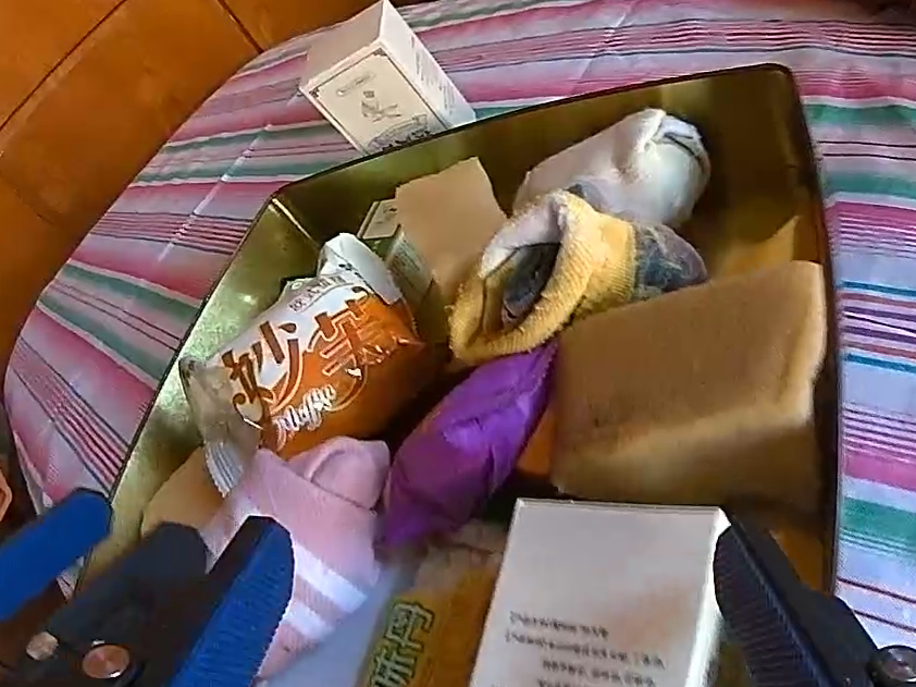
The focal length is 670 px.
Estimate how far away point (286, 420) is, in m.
0.222
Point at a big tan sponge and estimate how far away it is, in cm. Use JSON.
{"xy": [702, 375], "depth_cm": 15.5}
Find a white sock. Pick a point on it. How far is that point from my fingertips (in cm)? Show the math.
Where the fingertips would meet: at (507, 529), depth ≈ 12.9 cm
White sock: at (645, 157), depth ≈ 22.9 cm
Ahead = object depth − fingertip depth = 22.9 − 12.9 = 10.0 cm
Right of the fingertips ≈ 5.0 cm
Down from the fingertips ≈ -10.3 cm
Total distance = √(ahead² + right² + down²) = √(10.0² + 5.0² + (-10.3)²) = 15.2 cm
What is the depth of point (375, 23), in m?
0.300
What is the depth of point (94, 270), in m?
0.582
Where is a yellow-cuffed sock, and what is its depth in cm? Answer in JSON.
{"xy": [560, 266], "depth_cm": 18.9}
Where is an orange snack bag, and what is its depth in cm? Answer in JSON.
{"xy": [310, 375], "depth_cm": 22.7}
